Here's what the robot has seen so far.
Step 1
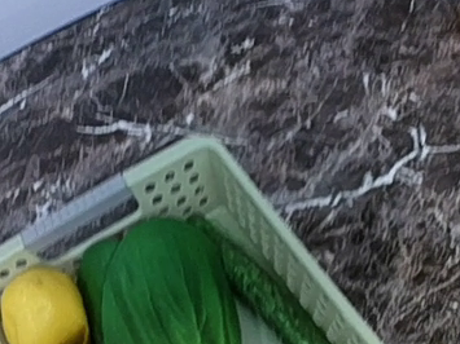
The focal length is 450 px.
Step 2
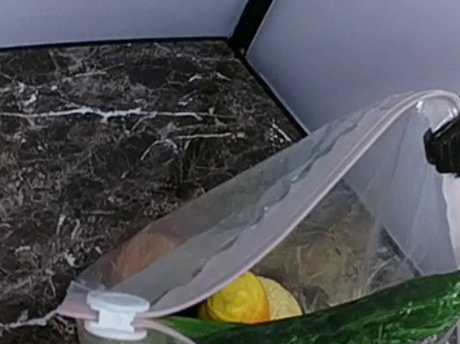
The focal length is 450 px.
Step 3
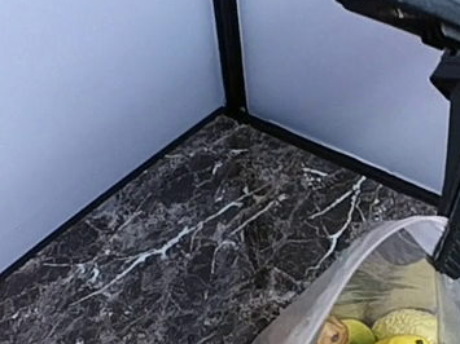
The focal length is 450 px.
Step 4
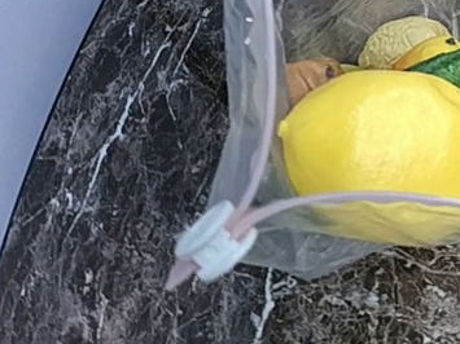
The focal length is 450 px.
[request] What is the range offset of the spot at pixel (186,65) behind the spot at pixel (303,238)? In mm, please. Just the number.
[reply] 150
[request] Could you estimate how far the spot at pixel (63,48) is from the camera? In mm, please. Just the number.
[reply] 639
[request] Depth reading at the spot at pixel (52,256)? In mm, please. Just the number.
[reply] 484
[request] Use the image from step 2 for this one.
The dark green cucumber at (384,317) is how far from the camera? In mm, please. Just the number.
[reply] 172
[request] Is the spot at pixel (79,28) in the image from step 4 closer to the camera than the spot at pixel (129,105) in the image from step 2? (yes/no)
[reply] No.
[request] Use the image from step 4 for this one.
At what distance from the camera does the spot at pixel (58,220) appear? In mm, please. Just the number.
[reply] 502
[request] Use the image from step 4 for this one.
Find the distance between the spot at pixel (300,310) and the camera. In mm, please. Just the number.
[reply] 340
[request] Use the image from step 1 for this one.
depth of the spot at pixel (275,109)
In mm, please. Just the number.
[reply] 399
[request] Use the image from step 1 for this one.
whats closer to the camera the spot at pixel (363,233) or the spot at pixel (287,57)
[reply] spot at pixel (363,233)
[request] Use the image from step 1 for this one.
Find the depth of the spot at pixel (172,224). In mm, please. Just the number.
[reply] 288
